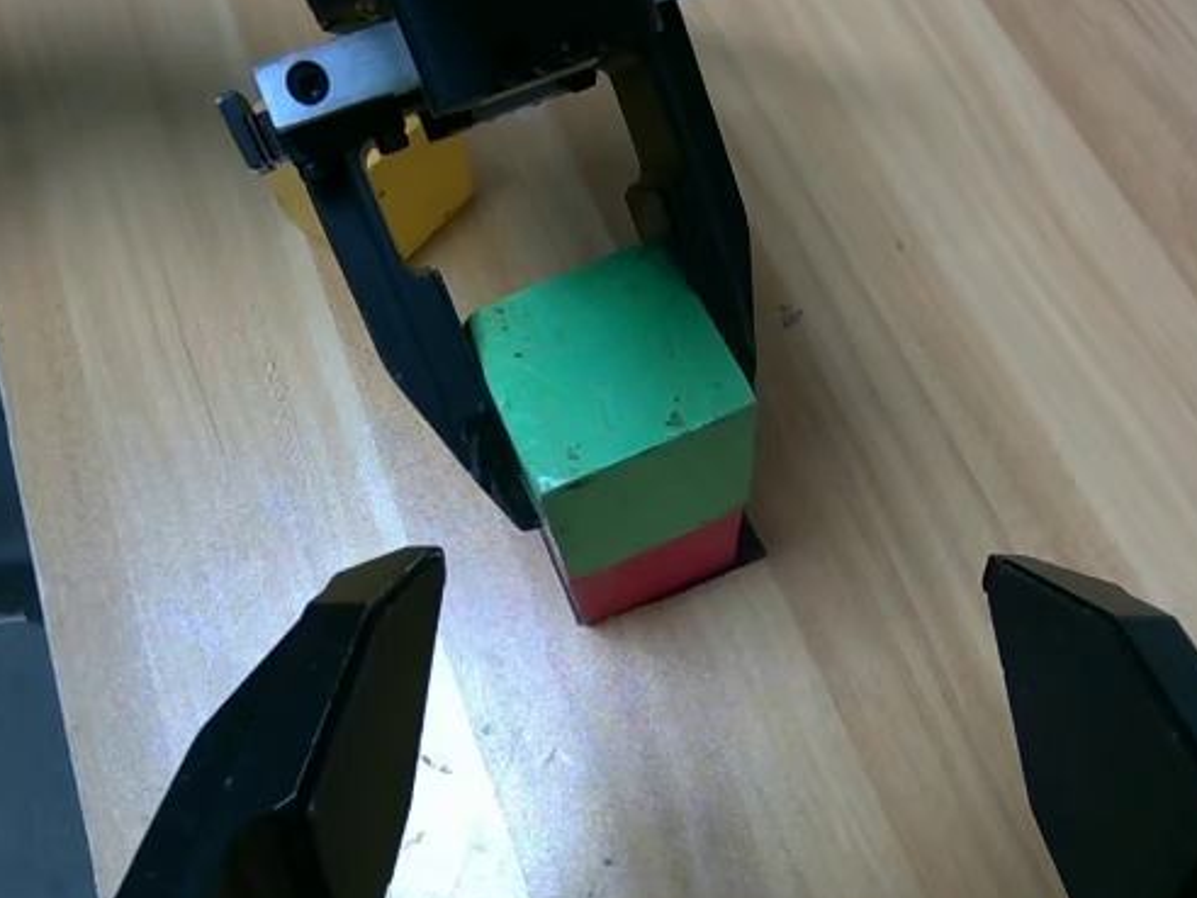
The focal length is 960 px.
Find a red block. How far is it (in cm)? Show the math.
Pixel: (662, 573)
Opposite edges: (574, 606), (738, 538)
Apparent span = √((738 - 574)² + (606 - 538)²) = 178 px
Real span ≈ 4.2 cm
Distance = focal length · real span / apparent span = 960 · 4.2 / 178 = 22.7 cm
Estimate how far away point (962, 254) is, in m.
0.272
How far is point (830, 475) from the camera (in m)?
0.251
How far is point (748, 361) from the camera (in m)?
0.194
